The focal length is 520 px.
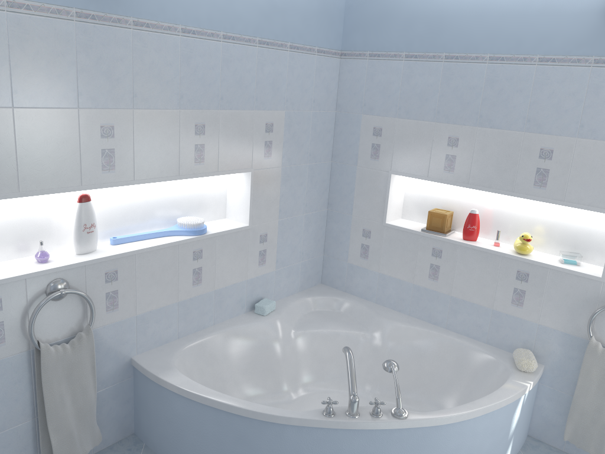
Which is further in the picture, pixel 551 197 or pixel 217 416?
pixel 551 197

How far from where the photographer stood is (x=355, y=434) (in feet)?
7.48

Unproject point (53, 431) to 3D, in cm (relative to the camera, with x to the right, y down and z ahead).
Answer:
(-109, 89, 229)

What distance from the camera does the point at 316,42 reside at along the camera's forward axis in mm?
3171

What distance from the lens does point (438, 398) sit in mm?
3063

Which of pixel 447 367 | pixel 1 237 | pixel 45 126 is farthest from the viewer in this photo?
pixel 447 367

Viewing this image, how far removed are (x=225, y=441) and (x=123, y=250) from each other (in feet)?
3.29

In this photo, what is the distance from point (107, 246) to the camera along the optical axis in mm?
2516

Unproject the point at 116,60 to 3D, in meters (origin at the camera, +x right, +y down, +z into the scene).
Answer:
(-0.79, -0.71, 2.22)

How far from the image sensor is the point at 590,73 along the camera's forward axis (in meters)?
2.49

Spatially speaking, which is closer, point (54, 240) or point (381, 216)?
point (54, 240)

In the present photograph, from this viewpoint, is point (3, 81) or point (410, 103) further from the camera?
point (410, 103)

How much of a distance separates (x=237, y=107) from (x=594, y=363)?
2243 mm

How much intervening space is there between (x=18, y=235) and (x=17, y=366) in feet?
1.80

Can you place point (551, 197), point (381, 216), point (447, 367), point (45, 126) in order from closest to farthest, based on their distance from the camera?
1. point (45, 126)
2. point (551, 197)
3. point (447, 367)
4. point (381, 216)

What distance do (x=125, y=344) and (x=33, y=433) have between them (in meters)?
0.53

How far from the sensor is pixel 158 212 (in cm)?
279

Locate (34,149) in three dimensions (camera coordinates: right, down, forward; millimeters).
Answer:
(-1045, -303, 2043)

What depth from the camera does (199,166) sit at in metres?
2.69

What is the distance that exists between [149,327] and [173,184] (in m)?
0.76

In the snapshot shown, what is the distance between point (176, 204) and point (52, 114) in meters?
0.91

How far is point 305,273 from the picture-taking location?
361cm

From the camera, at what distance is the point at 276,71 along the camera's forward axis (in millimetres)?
2963
